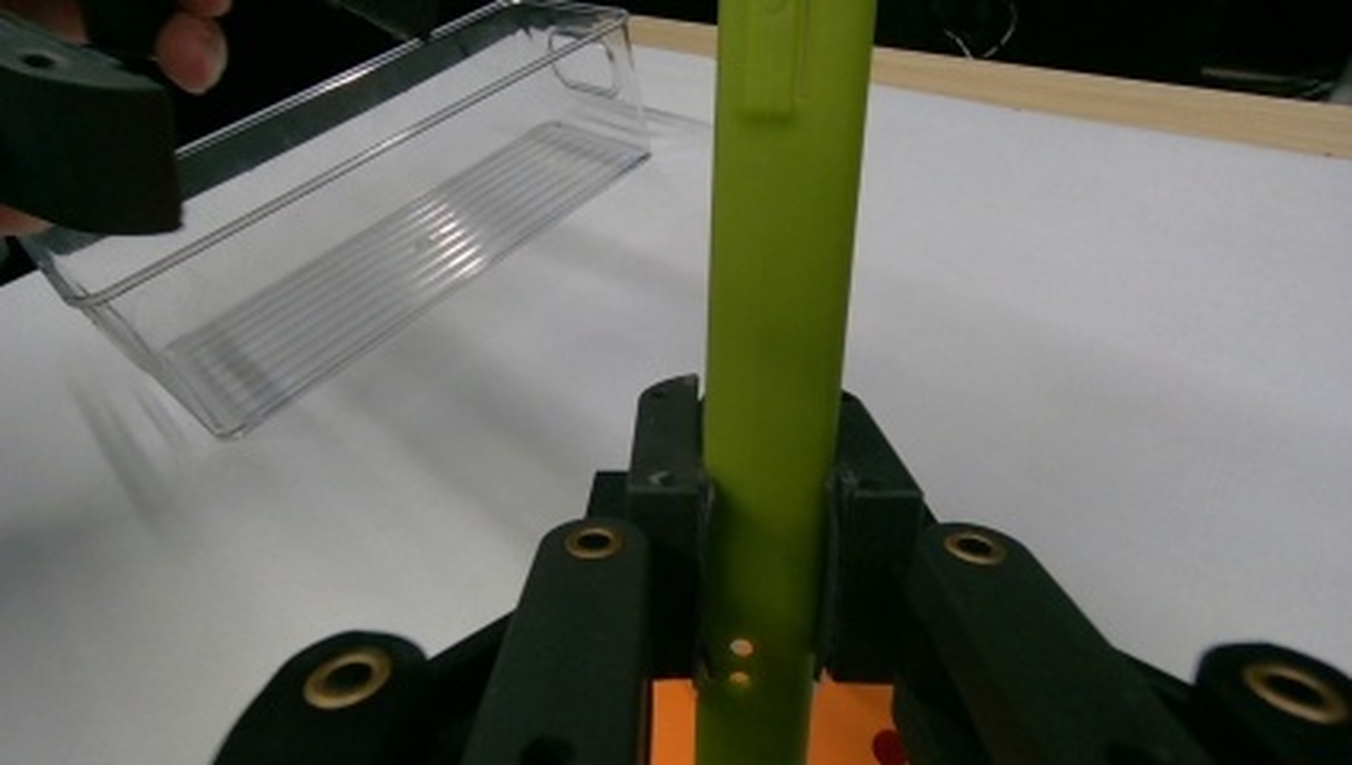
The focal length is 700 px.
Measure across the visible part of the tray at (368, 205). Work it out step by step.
Real span ≈ 24.8 cm
Edges: (120, 345), (626, 47)
Apparent span = √((626 − 120)² + (345 − 47)²) = 587 px
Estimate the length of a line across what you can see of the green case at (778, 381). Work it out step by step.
Real span ≈ 1.5 cm
Edges: (706, 379), (840, 384)
Apparent span = √((840 − 706)² + (384 − 379)²) = 134 px
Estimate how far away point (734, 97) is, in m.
0.07
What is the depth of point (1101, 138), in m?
0.32
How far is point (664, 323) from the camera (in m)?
0.28
